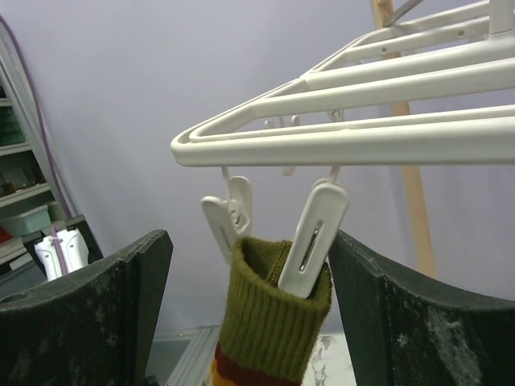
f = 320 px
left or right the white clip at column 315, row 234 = right
